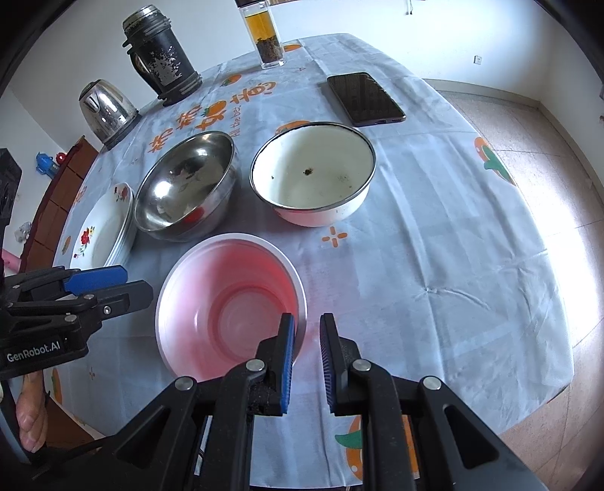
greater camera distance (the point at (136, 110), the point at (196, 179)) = point at (136, 110)
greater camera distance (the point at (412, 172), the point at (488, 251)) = point at (412, 172)
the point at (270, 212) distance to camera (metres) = 0.223
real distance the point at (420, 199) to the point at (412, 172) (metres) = 0.036
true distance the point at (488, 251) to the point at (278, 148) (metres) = 0.221
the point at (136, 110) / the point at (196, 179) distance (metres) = 0.628
